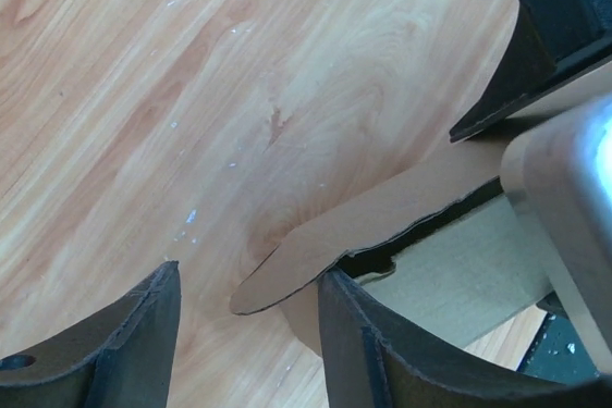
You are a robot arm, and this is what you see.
Operator: If this photo were placed immediately to the left of another photo, would the cardboard @ (425, 209) be closer to the join than to this photo's outer edge?
A. yes
B. no
Robot: A.
Operator: Where should a robot be, left or right of the cardboard @ (425, 209), to pull it away from the side edge of the picture it's nearest?
A. right
B. left
Robot: B.
